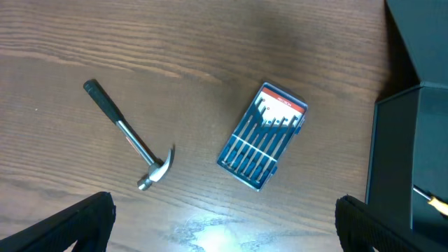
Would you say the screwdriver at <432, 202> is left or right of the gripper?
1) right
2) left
1

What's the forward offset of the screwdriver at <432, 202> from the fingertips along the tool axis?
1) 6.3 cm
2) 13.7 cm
2

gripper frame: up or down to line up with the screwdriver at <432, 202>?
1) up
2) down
2

